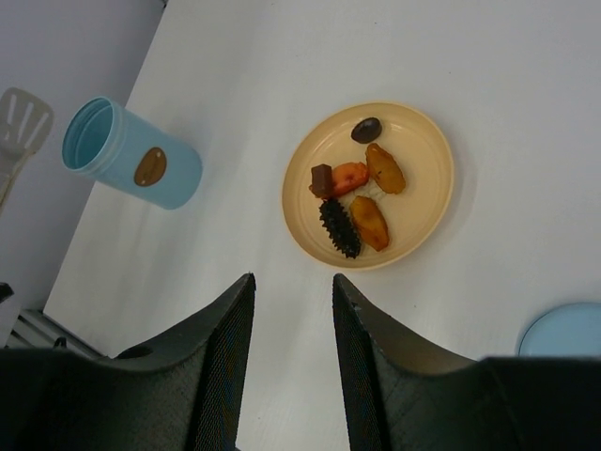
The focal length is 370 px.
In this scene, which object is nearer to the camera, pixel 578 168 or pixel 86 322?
pixel 578 168

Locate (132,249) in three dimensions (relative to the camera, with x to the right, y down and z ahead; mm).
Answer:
(-272, 34, 595)

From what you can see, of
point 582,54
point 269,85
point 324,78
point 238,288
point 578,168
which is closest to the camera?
point 238,288

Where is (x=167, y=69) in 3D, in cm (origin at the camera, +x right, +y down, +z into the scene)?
(-25.0, -30.0, 68.6)

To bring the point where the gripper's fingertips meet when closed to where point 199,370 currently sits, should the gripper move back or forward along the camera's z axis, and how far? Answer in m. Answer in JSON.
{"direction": "back", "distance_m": 0.084}

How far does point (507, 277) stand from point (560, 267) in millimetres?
42

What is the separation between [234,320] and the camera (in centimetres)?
9.9

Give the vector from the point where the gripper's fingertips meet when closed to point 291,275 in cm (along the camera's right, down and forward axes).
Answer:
(-0.7, 3.6, 29.5)

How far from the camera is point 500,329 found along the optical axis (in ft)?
1.08

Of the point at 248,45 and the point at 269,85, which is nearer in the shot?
the point at 269,85

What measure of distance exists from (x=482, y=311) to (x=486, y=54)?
11.04 inches

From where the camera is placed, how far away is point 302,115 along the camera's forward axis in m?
0.50

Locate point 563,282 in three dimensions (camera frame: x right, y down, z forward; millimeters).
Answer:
(229, 47, 316)

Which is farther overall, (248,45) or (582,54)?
(248,45)

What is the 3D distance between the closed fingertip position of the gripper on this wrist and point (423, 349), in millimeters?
78

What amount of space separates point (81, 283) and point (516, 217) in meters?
0.66

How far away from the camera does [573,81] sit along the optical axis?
0.35 meters

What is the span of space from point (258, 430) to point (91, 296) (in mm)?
383

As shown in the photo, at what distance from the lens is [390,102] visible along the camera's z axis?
1.368 feet

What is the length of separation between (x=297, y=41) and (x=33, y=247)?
617mm

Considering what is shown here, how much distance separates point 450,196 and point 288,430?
298 mm

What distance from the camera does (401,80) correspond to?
44.5 centimetres

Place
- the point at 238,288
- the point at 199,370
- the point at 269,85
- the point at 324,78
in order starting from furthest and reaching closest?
the point at 269,85, the point at 324,78, the point at 238,288, the point at 199,370

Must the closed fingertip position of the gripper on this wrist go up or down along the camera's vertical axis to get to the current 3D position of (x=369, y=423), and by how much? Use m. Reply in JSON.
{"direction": "down", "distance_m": 0.019}

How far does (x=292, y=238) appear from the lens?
16.72 inches

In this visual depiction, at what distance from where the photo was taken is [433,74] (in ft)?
1.40

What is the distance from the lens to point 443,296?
1.177ft
